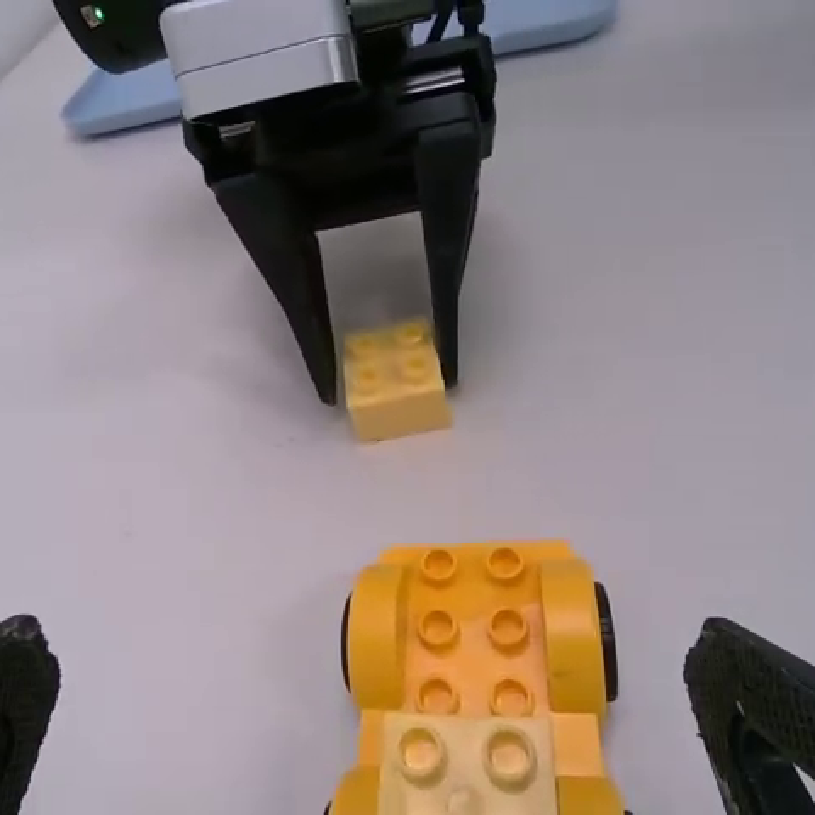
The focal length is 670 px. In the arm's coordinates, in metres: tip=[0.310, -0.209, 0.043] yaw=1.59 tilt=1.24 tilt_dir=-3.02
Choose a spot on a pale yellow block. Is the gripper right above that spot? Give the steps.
Pale yellow block: pixel (466, 770)
Spot straight below the gripper: (429, 746)
Error right in the picture ≈ 0.005 m
Error up in the picture ≈ -0.004 m
Picture right, in the arm's axes = (cos(yaw), sin(yaw)) = (cos(1.59), sin(1.59)) = (-0.019, 1.000)
Picture up, in the arm's axes = (-sin(yaw), cos(yaw)) = (-1.000, -0.019)
Move = error right * picture right + error up * picture up = 0.005 * (-0.019, 1.000) + (-0.004) * (-1.000, -0.019) = (0.004, 0.005) m
Goal = tip + move = (0.310, -0.209) + (0.004, 0.005) = (0.314, -0.204) m
Distance to move = sqrt(0.004^2 + 0.005^2) = 0.006 m
Lined up (within 0.02 m)? 0.006 < 0.02, so yes
